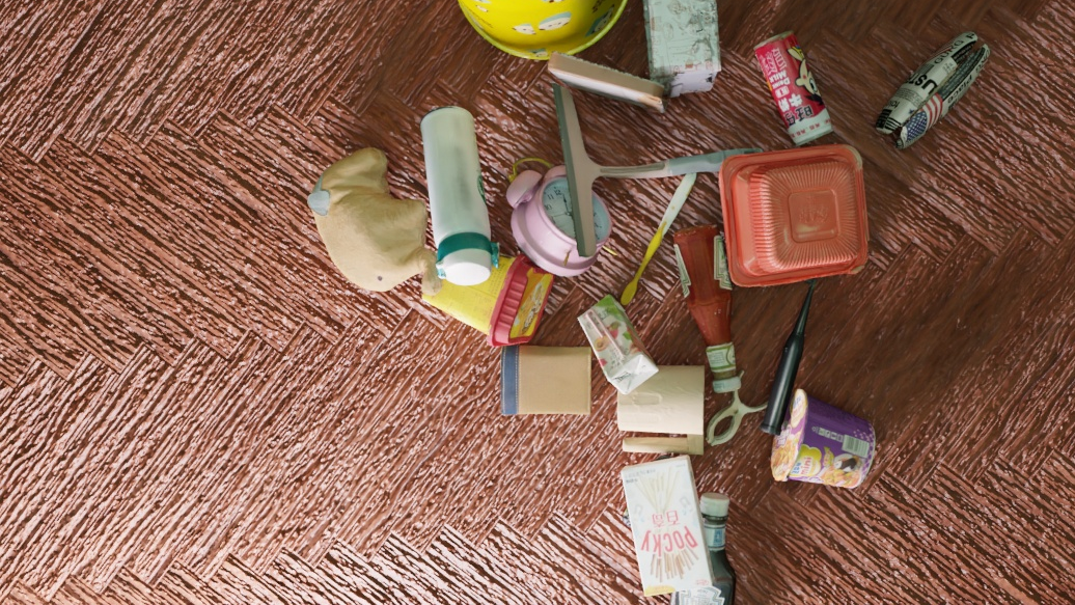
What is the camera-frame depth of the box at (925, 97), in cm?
115.6
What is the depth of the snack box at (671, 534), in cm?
116.1
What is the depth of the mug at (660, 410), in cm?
117.5
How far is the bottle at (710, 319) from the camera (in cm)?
116.9
